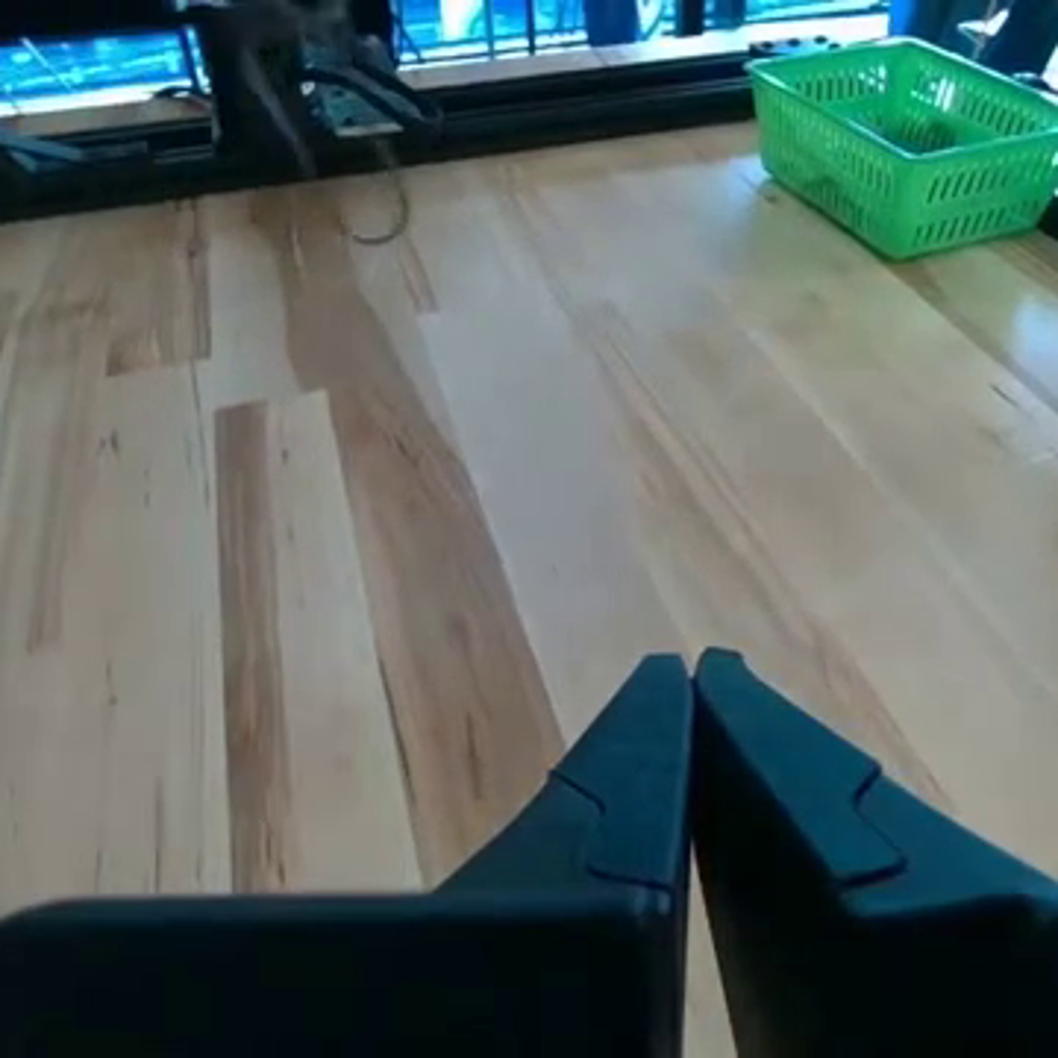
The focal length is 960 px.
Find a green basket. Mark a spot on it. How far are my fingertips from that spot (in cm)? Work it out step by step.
Where the fingertips would meet: at (700, 693), depth ≈ 10.9 cm
Green basket: at (930, 180), depth ≈ 42.7 cm
Forward = object depth - fingertip depth = 42.7 - 10.9 = 31.8 cm
Right of the fingertips ≈ 13.4 cm
Down from the fingertips ≈ -17.6 cm
Total distance = √(forward² + right² + down²) = √(31.8² + 13.4² + (-17.6)²) = 38.7 cm
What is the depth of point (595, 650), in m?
0.28
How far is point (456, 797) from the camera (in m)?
0.25
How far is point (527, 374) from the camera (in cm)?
39.2
